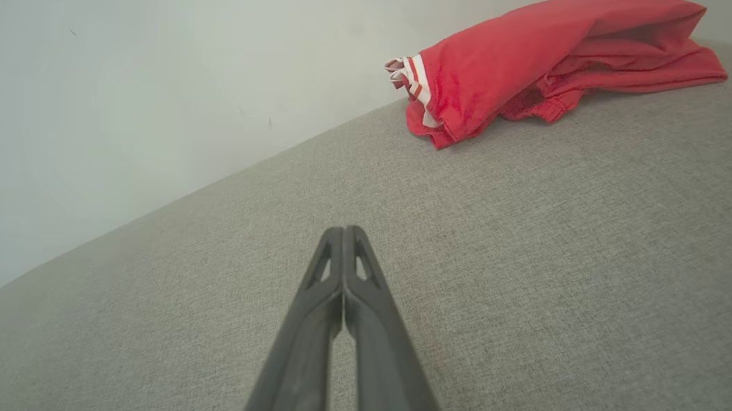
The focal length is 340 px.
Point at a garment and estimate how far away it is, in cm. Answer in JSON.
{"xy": [559, 54], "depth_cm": 24.0}
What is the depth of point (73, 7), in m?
0.478
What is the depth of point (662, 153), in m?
0.204
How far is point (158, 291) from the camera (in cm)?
29.3
